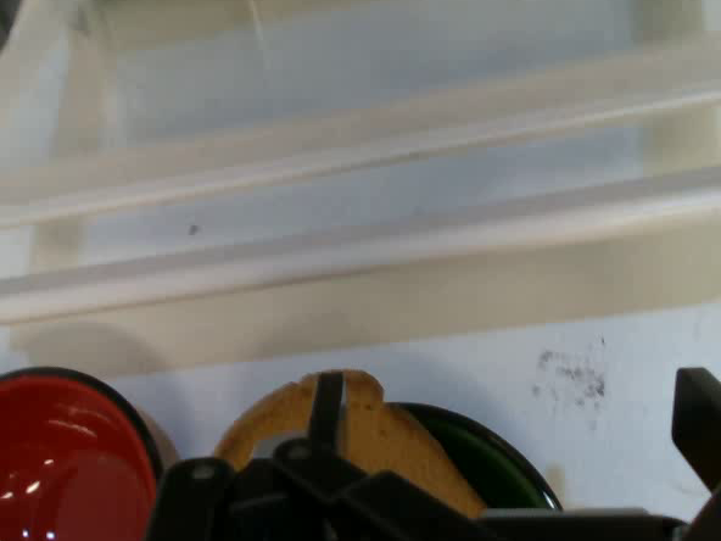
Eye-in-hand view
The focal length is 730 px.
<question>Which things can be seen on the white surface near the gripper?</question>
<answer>A red bowl, a green bowl and a brown bread-like item</answer>
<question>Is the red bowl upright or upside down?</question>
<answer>The red bowl is upright, with its inside facing up.</answer>
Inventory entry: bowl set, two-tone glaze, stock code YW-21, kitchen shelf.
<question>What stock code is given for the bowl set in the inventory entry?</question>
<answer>YW-21</answer>
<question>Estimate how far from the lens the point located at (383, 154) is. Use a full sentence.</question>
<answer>In camera coordinates, the point located at (383, 154) has a depth of 0.271 m.</answer>
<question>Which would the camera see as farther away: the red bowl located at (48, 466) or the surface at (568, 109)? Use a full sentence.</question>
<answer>Of the red bowl located at (48, 466) and the surface at (568, 109), the more remote from the camera is the red bowl located at (48, 466).</answer>
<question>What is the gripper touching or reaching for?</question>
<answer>A gripper finger is over the brown bread-like item and seems to be touching it.</answer>
